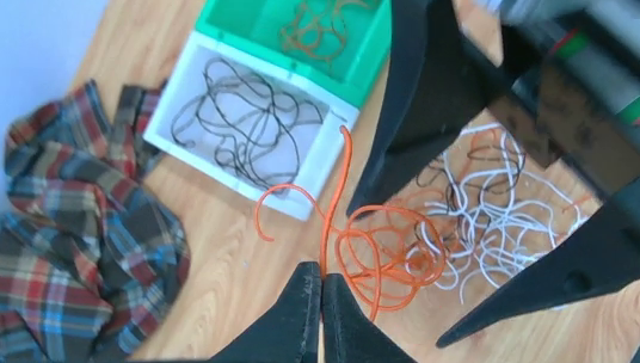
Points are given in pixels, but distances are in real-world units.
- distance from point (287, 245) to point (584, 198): 28.6 cm.
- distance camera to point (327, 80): 48.1 cm.
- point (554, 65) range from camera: 13.6 cm.
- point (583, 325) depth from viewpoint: 42.8 cm.
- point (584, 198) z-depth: 44.5 cm.
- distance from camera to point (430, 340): 47.1 cm.
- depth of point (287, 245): 53.9 cm.
